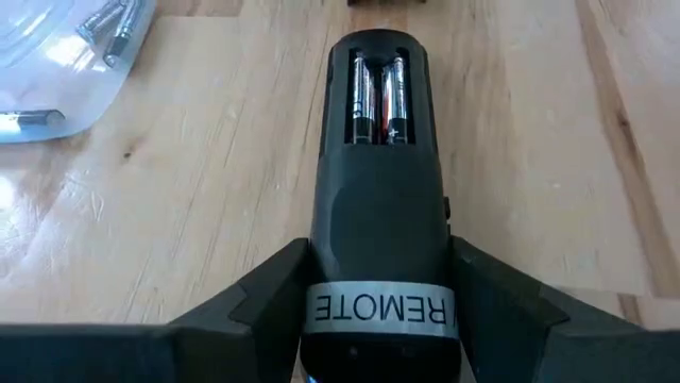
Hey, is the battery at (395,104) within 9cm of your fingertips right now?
Yes.
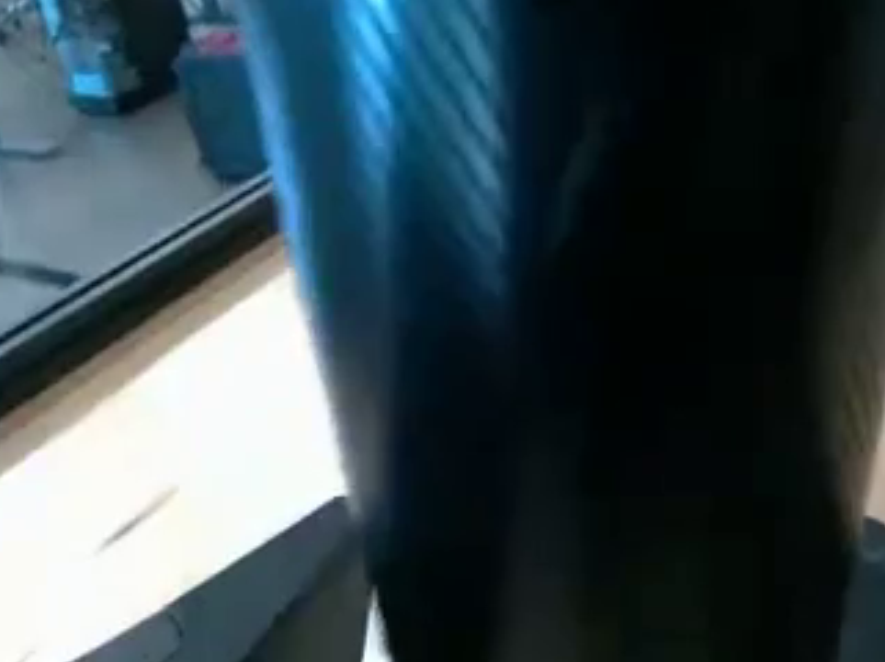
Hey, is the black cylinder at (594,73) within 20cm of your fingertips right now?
Yes.
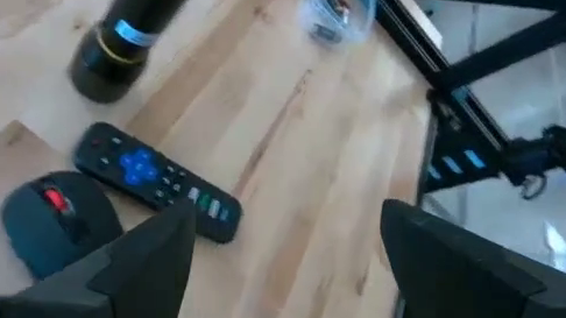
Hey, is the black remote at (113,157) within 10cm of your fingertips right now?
No.
